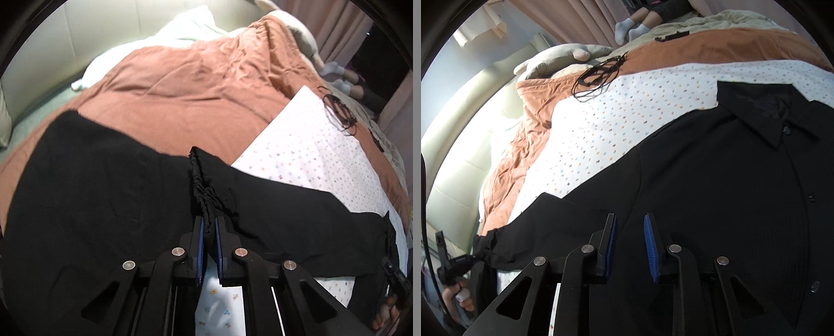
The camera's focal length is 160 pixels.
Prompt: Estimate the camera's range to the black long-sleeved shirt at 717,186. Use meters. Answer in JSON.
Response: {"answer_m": 0.142}

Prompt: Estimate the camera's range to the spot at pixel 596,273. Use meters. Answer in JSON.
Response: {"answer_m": 0.065}

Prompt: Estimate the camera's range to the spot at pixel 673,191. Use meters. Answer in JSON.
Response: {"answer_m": 0.164}

